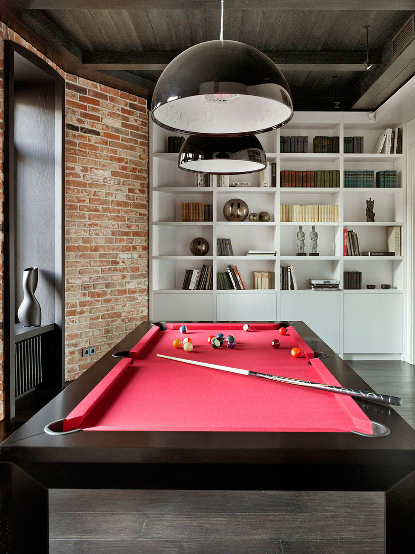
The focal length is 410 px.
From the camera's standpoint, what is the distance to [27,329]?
3297 mm

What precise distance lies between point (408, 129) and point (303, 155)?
3.92 ft

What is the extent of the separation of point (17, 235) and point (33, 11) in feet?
5.67

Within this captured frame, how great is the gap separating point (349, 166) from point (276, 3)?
2.64 meters

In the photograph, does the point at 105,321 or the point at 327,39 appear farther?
the point at 105,321

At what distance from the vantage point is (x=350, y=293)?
4.75 meters

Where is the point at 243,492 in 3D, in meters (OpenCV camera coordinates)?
(0.18, 1.06, 2.04)

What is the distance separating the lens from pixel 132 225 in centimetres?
448

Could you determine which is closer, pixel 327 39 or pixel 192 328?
pixel 192 328

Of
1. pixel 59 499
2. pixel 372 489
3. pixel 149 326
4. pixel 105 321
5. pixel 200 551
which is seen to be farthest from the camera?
pixel 105 321

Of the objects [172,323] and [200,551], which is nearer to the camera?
[200,551]

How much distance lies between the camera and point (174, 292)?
4.71 meters

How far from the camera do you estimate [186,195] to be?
5.07m

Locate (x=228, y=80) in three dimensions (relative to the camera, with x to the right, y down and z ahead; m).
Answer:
(0.06, -0.60, 1.26)

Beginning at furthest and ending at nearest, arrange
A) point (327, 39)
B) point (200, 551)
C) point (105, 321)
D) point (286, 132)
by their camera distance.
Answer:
point (286, 132), point (105, 321), point (327, 39), point (200, 551)

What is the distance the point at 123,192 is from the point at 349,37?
253 cm

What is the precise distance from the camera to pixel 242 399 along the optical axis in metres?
1.48

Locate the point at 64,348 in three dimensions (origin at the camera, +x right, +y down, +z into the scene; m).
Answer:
(-1.29, 0.64, 3.71)

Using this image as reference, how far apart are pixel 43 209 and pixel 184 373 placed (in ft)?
8.16

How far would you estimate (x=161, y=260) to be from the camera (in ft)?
16.0

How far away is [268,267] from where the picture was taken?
5.10 m

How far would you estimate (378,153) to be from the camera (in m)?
4.77

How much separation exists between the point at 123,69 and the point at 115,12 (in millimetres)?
660
